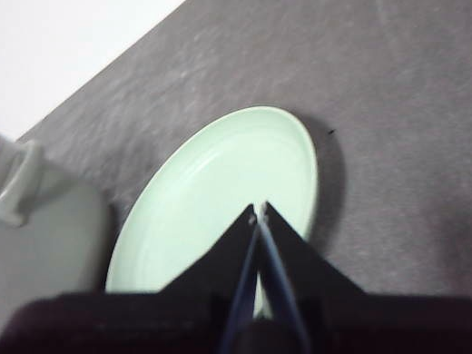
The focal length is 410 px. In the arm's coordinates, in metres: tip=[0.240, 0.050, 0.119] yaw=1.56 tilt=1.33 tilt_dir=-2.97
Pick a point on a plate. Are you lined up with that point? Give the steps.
Plate: at (253, 156)
Going straight down, the gripper lands at: (400, 345)
Error right in the picture ~ -0.074 m
Error up in the picture ~ 0.164 m
Picture right, in the arm's axes = (cos(yaw), sin(yaw)) = (cos(1.56), sin(1.56)) = (0.011, 1.000)
Picture up, in the arm's axes = (-sin(yaw), cos(yaw)) = (-1.000, 0.011)
Move = error right * picture right + error up * picture up = -0.074 * (0.011, 1.000) + 0.164 * (-1.000, 0.011) = (-0.165, -0.072) m
Goal = tip + move = (0.240, 0.050) + (-0.165, -0.072) = (0.075, -0.022) m
Length of the move = sqrt((-0.165)**2 + (-0.072)**2) = 0.180 m
Lined up (within 0.02 m)? 0.180 >= 0.02, so no
